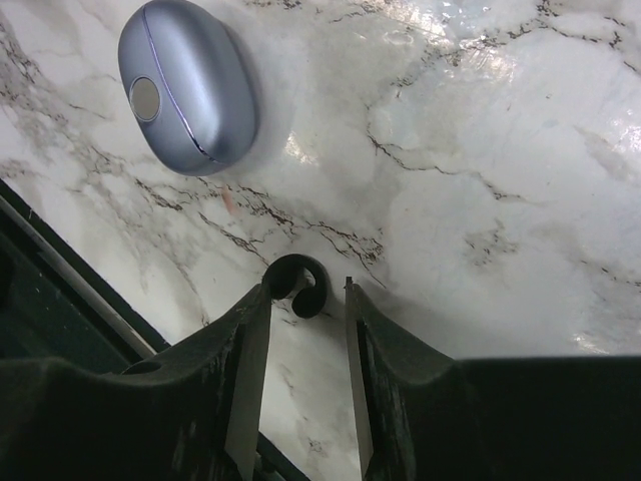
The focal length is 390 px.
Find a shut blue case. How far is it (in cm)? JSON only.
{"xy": [187, 86], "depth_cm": 13.4}
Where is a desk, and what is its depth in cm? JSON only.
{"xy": [481, 150], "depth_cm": 12.5}
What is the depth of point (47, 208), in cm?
22.5
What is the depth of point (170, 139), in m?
0.142
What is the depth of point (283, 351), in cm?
17.6
